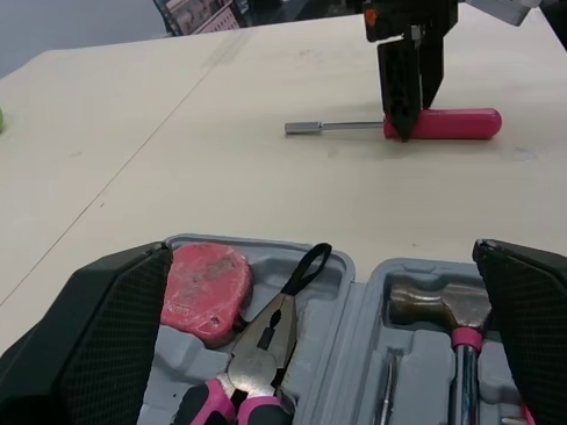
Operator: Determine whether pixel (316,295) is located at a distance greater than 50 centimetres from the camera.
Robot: no
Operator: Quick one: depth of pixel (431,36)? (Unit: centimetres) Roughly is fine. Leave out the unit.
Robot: 31
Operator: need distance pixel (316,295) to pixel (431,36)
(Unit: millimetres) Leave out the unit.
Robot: 196
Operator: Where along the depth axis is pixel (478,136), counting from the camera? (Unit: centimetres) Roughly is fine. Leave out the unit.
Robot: 32
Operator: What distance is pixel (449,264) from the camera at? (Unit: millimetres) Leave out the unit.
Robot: 221
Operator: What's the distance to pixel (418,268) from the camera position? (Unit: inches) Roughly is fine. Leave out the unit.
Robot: 9
